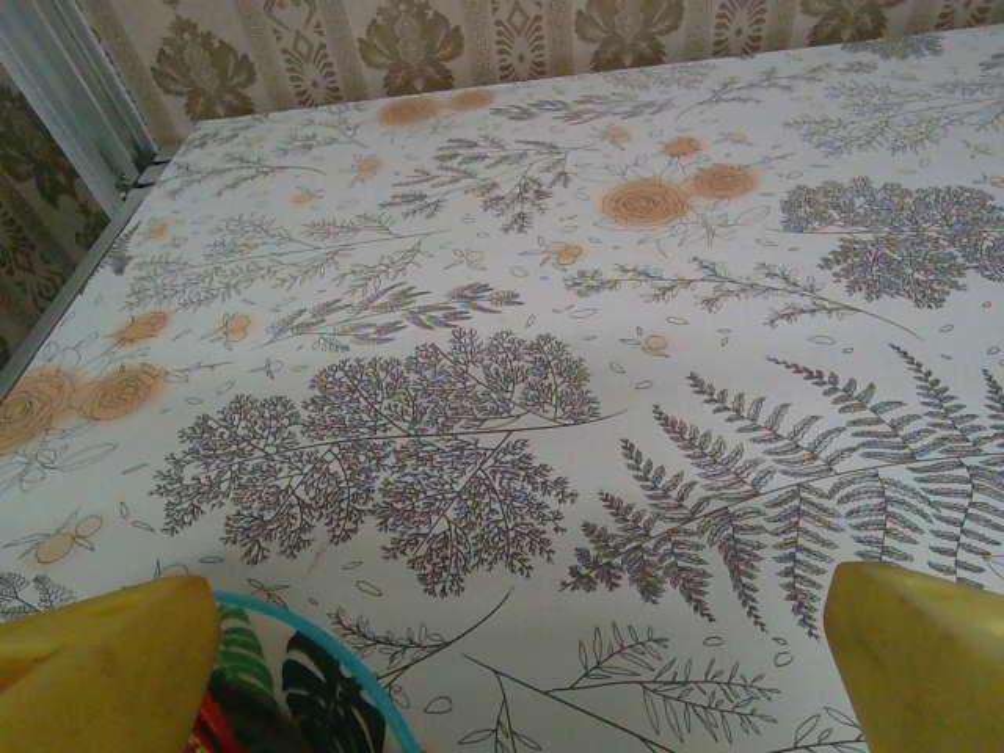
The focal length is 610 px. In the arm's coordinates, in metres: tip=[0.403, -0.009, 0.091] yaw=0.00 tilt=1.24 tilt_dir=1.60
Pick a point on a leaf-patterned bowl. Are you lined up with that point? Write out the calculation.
Leaf-patterned bowl: pixel (291, 691)
Spot straight below the gripper: (551, 737)
Offset right in the image ≈ -0.049 m
Offset up in the image ≈ -0.001 m
Image right, in the arm's axes = (cos(yaw), sin(yaw)) = (cos(0.00), sin(0.00)) = (1.000, 0.000)
Image up, in the arm's axes = (-sin(yaw), cos(yaw)) = (0.000, 1.000)
Move = offset right × image right + offset up × image up = -0.049 × (1.000, 0.000) + (-0.001) × (0.000, 1.000) = (-0.049, -0.001) m
Target = tip + move = (0.403, -0.009) + (-0.049, -0.001) = (0.354, -0.010) m
Distance to move = √((-0.049)² + (-0.001)²) = 0.049 m
Lined up (within 0.02 m)? 0.049 ≥ 0.02, so no
